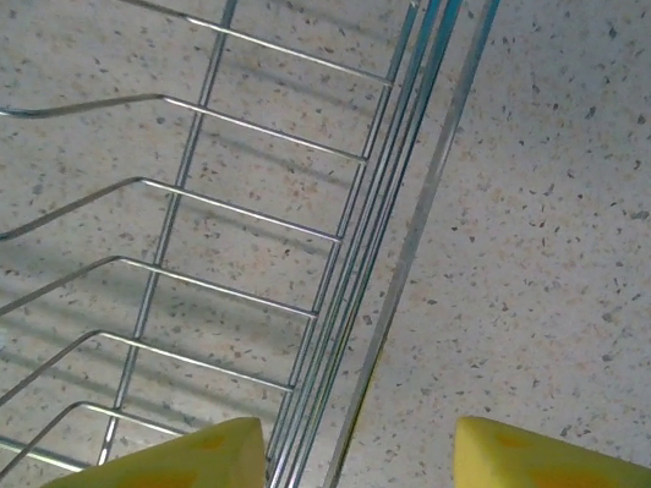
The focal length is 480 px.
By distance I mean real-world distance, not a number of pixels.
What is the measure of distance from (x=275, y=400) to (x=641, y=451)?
0.160m

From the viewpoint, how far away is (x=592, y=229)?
0.192 metres

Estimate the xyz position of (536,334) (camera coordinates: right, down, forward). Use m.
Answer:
(0.089, 0.038, 0.196)

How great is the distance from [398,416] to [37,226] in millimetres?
178

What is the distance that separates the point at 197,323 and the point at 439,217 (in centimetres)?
11.4

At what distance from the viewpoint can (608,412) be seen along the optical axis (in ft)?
0.639

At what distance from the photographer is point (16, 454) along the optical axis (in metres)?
0.223

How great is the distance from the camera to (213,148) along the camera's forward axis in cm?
20.6

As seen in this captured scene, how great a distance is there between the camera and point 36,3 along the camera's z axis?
21.0 cm

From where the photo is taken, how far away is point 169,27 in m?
0.205

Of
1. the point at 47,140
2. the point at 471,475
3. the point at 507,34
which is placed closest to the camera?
the point at 471,475

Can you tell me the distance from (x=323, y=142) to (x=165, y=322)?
0.340 ft

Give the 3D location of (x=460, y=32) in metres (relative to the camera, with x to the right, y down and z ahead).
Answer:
(0.055, -0.085, 0.193)

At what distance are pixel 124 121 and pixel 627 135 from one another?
209 mm

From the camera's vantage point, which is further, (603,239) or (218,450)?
(603,239)

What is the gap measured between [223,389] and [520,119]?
0.559 ft

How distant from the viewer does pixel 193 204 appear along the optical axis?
0.208 metres

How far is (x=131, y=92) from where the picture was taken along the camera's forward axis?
8.20 inches

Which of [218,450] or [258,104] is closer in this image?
[218,450]

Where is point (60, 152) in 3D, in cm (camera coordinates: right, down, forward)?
(-11.4, -3.9, 21.3)

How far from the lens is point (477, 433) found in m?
0.078

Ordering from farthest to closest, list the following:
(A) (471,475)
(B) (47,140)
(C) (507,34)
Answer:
1. (B) (47,140)
2. (C) (507,34)
3. (A) (471,475)
